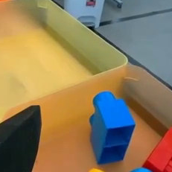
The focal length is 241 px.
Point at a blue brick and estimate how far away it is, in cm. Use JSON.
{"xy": [112, 126], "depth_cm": 23.9}
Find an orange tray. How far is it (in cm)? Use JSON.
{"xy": [158, 107], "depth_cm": 31.1}
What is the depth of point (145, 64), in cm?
202.5
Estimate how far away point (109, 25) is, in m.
2.520
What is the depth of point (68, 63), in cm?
41.2
